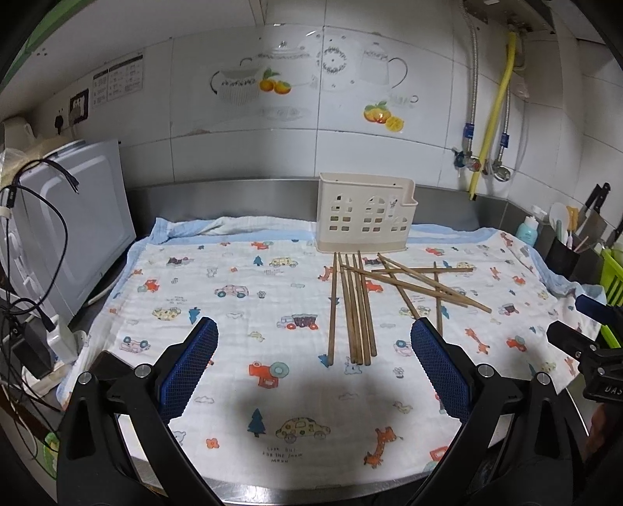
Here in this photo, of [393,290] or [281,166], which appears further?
[281,166]

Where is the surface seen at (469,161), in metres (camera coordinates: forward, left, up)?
(0.474, -0.384, 0.225)

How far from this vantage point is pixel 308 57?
374 millimetres

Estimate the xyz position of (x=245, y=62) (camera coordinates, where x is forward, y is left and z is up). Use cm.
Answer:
(36.3, 14.0, 38.9)

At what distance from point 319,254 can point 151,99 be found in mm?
519

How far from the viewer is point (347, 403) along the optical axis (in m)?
0.21

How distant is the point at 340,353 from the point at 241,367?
11.9 centimetres

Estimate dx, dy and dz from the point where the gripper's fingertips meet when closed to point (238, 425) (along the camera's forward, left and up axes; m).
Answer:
(0.051, 0.074, -0.135)

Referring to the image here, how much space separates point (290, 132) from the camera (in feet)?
1.52

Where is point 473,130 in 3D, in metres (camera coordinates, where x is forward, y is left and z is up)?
(0.447, -0.400, 0.305)

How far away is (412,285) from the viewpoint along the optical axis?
37.5cm

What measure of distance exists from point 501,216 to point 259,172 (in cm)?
75.2

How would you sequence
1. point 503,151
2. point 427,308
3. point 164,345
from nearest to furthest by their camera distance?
point 164,345, point 427,308, point 503,151

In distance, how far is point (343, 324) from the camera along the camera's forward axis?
0.31m

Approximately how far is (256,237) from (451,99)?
58.5 cm

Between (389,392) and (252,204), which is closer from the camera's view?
(389,392)

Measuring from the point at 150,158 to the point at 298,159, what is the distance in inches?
13.99

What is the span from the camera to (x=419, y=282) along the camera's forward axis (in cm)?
39.4

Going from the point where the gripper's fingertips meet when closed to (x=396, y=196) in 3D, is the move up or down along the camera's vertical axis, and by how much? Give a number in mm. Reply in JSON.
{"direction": "up", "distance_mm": 135}

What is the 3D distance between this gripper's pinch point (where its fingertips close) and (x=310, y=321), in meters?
0.19

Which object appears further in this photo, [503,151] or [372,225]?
[503,151]

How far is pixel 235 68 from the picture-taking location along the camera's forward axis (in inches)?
14.46

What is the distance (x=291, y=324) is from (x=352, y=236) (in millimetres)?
214

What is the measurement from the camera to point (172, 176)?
46.8 cm

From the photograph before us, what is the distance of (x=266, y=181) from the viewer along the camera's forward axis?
484 millimetres

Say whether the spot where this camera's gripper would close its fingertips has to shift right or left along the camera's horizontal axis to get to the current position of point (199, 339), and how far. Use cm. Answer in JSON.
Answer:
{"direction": "left", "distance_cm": 4.8}

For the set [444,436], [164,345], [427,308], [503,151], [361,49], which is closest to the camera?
[444,436]
